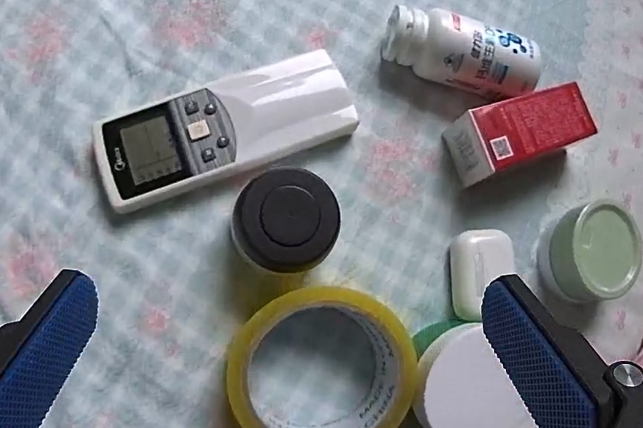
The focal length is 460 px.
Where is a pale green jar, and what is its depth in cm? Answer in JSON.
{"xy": [590, 249], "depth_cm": 24.7}
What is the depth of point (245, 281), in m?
0.251
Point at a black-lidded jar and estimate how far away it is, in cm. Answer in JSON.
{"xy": [286, 221], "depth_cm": 21.8}
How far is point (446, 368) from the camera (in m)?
0.201
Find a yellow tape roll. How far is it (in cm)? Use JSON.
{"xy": [322, 383], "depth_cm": 23.6}
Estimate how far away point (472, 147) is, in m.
0.271
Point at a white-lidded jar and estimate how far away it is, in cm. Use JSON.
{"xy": [467, 391], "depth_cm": 19.8}
